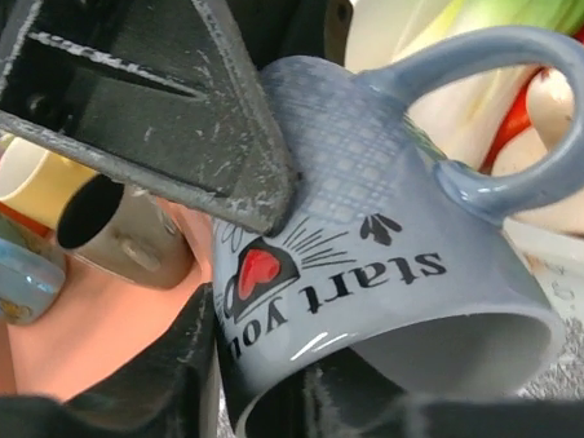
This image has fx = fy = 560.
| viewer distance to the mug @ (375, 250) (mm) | 103 |
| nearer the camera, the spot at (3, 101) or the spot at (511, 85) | spot at (3, 101) |
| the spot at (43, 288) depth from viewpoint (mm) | 462 |
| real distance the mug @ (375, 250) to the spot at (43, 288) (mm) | 429 |
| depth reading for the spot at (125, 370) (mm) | 88 |
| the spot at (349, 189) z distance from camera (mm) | 111 |
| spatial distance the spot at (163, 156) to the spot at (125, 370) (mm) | 51 |
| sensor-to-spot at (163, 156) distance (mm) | 122 |
